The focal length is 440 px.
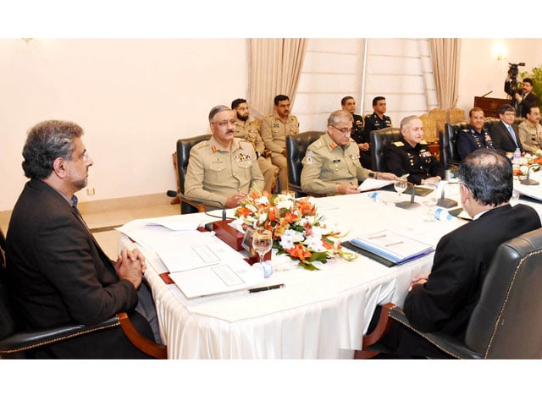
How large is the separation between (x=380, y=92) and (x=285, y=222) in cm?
619

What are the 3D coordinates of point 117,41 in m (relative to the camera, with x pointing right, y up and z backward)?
(-1.80, 1.89, -5.20)

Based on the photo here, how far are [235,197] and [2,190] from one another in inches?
135

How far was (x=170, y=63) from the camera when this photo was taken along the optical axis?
554 centimetres

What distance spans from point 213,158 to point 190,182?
0.86ft

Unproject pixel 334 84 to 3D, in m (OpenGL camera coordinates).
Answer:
(1.00, 1.87, -6.97)

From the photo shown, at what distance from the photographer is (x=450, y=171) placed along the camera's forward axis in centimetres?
364

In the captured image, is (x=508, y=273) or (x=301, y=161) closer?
(x=508, y=273)

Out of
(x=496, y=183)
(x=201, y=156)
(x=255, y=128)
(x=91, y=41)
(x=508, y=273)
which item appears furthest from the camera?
(x=255, y=128)

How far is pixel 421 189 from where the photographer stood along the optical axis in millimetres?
3246

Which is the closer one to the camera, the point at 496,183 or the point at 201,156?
the point at 496,183

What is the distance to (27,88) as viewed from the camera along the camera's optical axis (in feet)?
16.1

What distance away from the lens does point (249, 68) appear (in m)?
6.09

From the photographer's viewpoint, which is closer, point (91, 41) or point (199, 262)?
point (199, 262)

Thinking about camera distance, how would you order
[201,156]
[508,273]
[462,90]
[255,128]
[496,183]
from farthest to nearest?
[462,90] > [255,128] > [201,156] > [496,183] > [508,273]

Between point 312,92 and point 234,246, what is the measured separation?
5.21 metres

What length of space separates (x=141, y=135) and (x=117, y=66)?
855 millimetres

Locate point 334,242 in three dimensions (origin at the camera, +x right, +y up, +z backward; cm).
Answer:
(30, -19, -211)

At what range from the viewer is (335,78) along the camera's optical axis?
6.96 meters

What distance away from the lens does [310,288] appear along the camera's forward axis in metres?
1.68

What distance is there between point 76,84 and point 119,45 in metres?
0.68

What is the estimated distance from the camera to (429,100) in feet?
27.1

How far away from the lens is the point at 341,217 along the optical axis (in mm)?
2590
